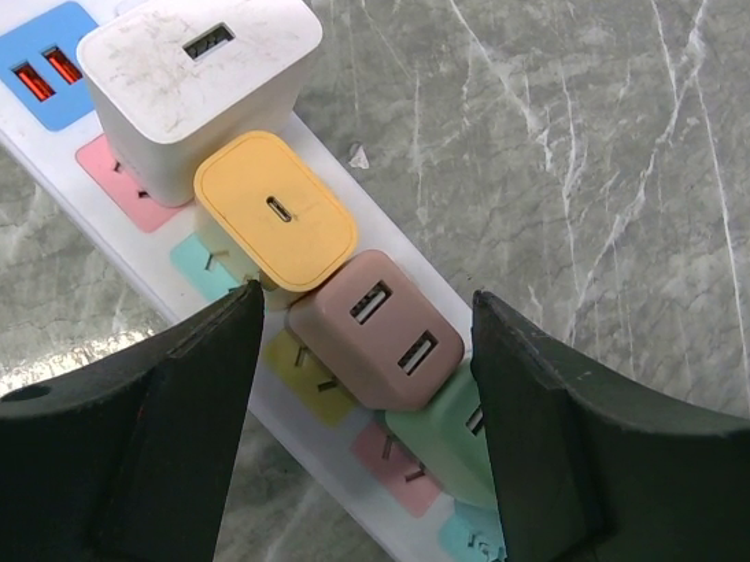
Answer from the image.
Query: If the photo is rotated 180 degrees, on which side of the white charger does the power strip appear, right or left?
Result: left
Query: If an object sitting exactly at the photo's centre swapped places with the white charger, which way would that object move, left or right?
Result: left
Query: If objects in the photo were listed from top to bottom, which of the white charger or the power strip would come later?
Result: the power strip
